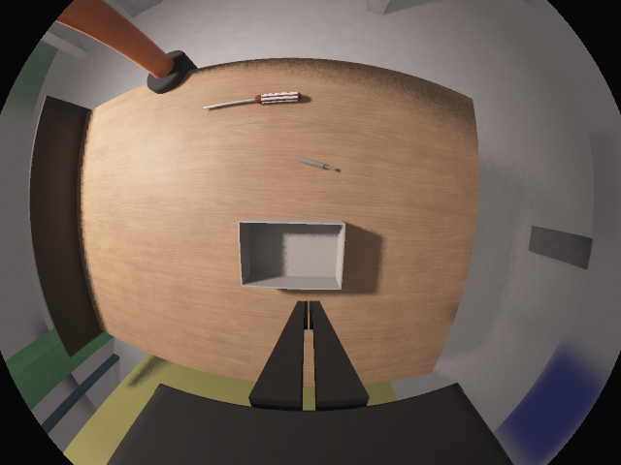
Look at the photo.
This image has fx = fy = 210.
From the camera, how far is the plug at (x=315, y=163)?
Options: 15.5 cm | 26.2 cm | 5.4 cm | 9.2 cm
26.2 cm

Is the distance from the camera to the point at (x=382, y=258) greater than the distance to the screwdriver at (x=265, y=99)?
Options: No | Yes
Yes

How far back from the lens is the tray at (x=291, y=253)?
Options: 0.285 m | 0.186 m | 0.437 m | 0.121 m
0.285 m

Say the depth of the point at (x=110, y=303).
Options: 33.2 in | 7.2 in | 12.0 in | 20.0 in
12.0 in

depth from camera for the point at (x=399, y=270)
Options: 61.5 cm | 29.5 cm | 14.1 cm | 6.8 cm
29.5 cm

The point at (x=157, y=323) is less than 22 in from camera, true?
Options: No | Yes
Yes

